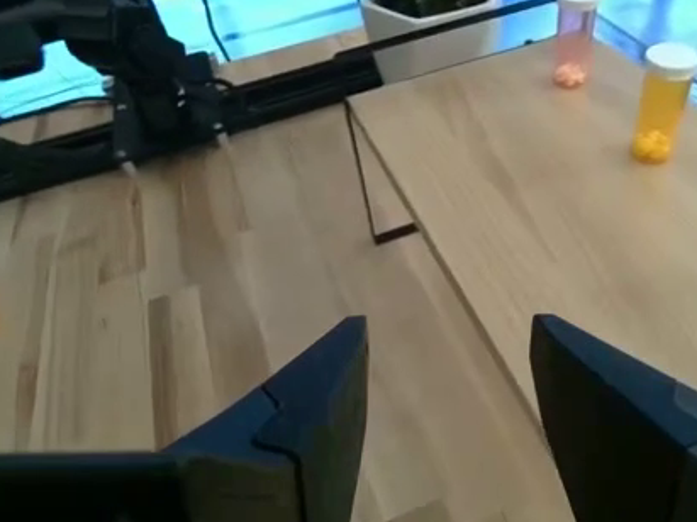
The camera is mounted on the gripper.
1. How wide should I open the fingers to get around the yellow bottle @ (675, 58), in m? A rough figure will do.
0.02 m
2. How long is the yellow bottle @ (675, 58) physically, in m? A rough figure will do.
0.06 m
